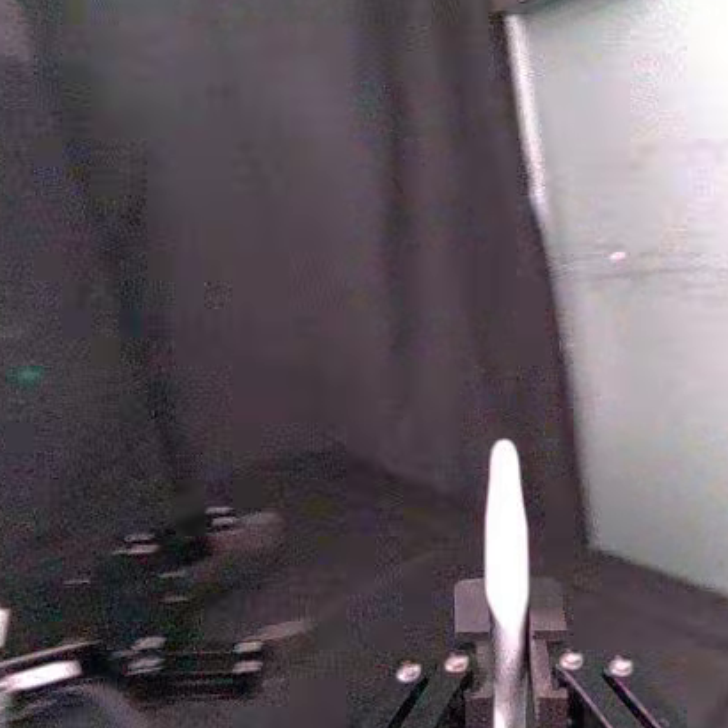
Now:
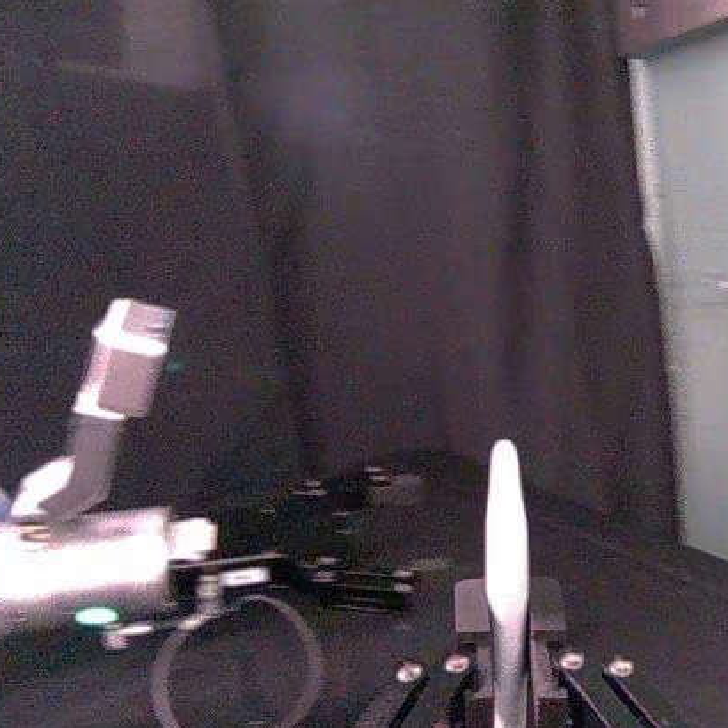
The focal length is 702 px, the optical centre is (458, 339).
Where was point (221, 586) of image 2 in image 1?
[8, 694]
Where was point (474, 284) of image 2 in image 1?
[353, 269]
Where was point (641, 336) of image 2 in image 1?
[535, 314]
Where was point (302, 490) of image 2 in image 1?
[125, 548]
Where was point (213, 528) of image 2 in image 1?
[3, 615]
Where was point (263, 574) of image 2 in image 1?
[69, 668]
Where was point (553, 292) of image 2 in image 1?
[439, 272]
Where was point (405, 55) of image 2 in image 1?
[255, 14]
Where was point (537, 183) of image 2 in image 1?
[414, 155]
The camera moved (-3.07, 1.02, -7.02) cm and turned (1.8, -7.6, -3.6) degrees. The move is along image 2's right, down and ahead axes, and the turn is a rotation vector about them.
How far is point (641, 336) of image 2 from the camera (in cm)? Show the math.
Same point in image 1: (535, 314)
Lens distortion: small
With the camera's turn undone = (535, 314) rotated by (-1.8, 7.6, 3.6) degrees = (632, 344)
Disparity in x = 632 - 641 = -9 px, too small to triangulate
Depth ≈ 90.7 cm
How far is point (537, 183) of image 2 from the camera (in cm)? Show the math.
Same point in image 1: (414, 155)
Lens distortion: small
With the camera's turn undone = (414, 155) rotated by (-1.8, 7.6, 3.6) degrees = (518, 179)
Disparity in x = 518 - 537 = -19 px
Pixels from centre = 518 - 458 = 60 px
Depth = (focal length × move right - pixels from centre × move ahead) / disparity = (702 × (-3.07) - 60 × (-7.02)) / (-19) = (-2155.14 - (-421.2)) / (-19) = -1733.94 / (-19) = 91.3 cm
